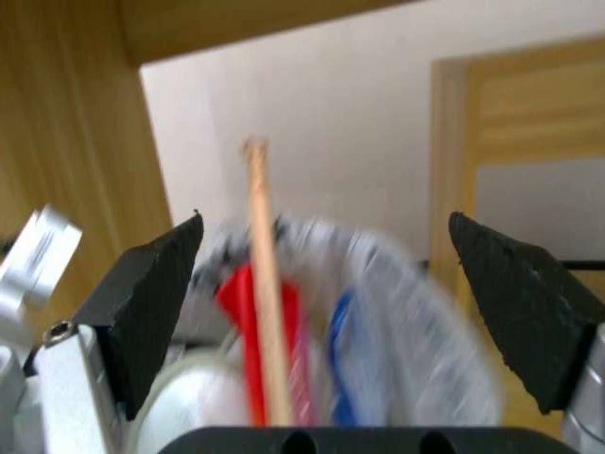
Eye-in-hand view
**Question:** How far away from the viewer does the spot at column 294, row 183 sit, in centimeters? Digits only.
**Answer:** 95.8

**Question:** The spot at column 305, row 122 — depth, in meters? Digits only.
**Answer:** 0.896

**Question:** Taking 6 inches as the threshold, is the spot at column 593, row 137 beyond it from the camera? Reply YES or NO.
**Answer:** YES

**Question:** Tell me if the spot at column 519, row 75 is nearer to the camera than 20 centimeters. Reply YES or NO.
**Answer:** NO

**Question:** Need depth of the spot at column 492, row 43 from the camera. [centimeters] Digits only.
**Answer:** 71.9

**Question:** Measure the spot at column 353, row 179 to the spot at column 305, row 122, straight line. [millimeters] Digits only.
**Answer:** 189

